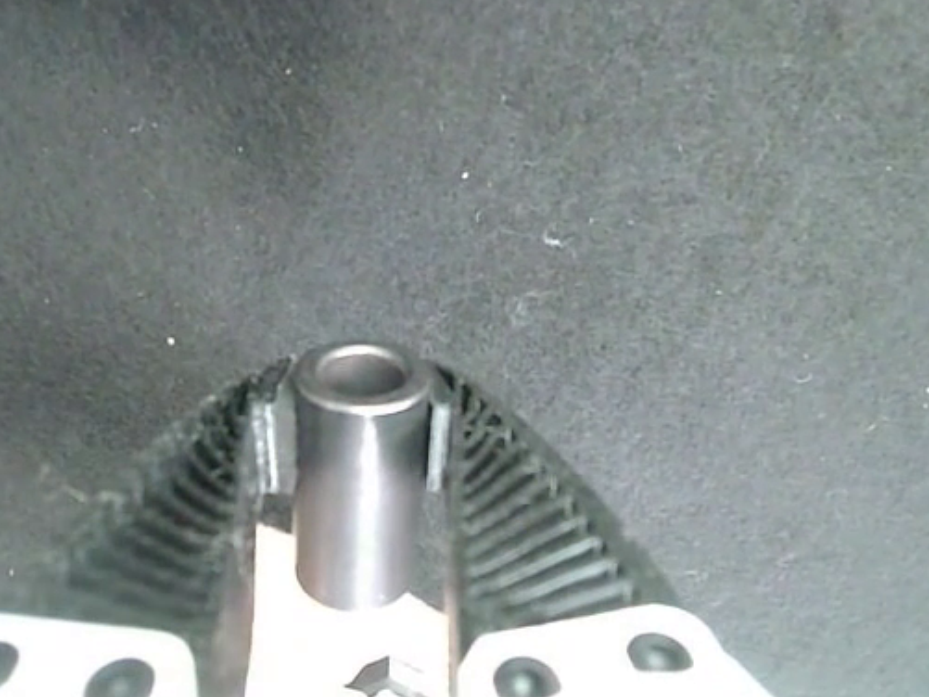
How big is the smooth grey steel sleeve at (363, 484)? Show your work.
Physical span ~ 4.1 cm
Edge pixels: (363, 343), (363, 607)
Span in pixels = 607 - 343 = 264 px
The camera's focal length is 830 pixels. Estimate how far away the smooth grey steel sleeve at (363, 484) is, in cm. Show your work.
Depth = focal length * physical span / span in pixels = 830 * 4.1 / 264 = 12.9 cm
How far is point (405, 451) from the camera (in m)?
0.121
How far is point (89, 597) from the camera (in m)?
0.083
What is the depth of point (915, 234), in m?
0.173
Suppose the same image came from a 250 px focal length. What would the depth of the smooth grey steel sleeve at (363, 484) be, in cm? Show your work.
Depth = focal length * physical span / span in pixels = 250 * 4.1 / 264 = 3.9 cm
